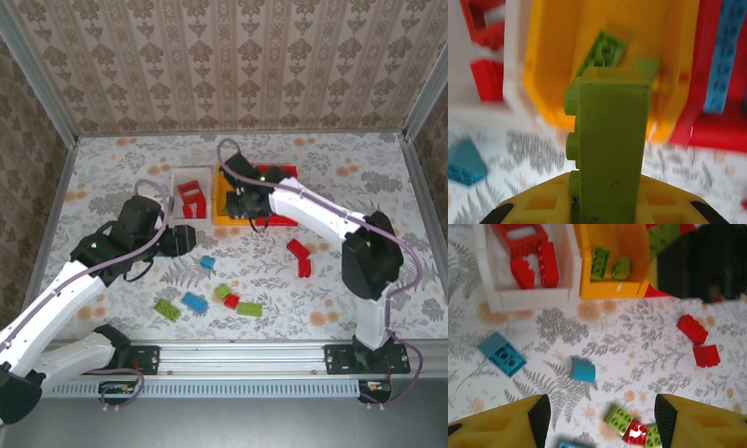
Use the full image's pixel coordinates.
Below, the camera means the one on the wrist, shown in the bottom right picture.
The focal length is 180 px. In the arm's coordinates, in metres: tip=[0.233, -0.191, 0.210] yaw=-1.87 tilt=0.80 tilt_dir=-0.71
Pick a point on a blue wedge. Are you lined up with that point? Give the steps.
Blue wedge: at (582, 369)
Going straight down, the gripper lands at: (552, 392)
Gap right in the image ≈ 0.037 m
Gap up in the image ≈ 0.031 m
Image right, in the arm's axes = (cos(yaw), sin(yaw)) = (cos(-1.87), sin(-1.87)) = (-0.295, -0.956)
Image up, in the arm's axes = (-sin(yaw), cos(yaw)) = (0.956, -0.295)
Move = gap right × image right + gap up × image up = 0.037 × (-0.295, -0.956) + 0.031 × (0.956, -0.295) = (0.019, -0.045) m
Target = tip + move = (0.233, -0.191) + (0.019, -0.045) = (0.252, -0.236) m
Distance to move = √(0.019² + (-0.045)²) = 0.049 m
Lined up (within 0.02 m)? 0.049 ≥ 0.02, so no
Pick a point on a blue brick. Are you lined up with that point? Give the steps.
Blue brick: at (502, 354)
Going straight down, the gripper lands at: (552, 392)
Gap right in the image ≈ -0.069 m
Gap up in the image ≈ 0.049 m
Image right, in the arm's axes = (cos(yaw), sin(yaw)) = (cos(-1.87), sin(-1.87)) = (-0.295, -0.956)
Image up, in the arm's axes = (-sin(yaw), cos(yaw)) = (0.956, -0.295)
Move = gap right × image right + gap up × image up = -0.069 × (-0.295, -0.956) + 0.049 × (0.956, -0.295) = (0.067, 0.052) m
Target = tip + move = (0.233, -0.191) + (0.067, 0.052) = (0.300, -0.139) m
Distance to move = √(0.067² + 0.052²) = 0.085 m
Lined up (within 0.02 m)? 0.085 ≥ 0.02, so no
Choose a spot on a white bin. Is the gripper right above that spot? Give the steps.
White bin: at (532, 298)
Going straight down, the gripper lands at: (552, 392)
Gap right in the image ≈ -0.040 m
Gap up in the image ≈ 0.125 m
Image right, in the arm's axes = (cos(yaw), sin(yaw)) = (cos(-1.87), sin(-1.87)) = (-0.295, -0.956)
Image up, in the arm's axes = (-sin(yaw), cos(yaw)) = (0.956, -0.295)
Move = gap right × image right + gap up × image up = -0.040 × (-0.295, -0.956) + 0.125 × (0.956, -0.295) = (0.131, 0.001) m
Target = tip + move = (0.233, -0.191) + (0.131, 0.001) = (0.364, -0.190) m
Distance to move = √(0.131² + 0.001²) = 0.131 m
Lined up (within 0.02 m)? 0.131 ≥ 0.02, so no
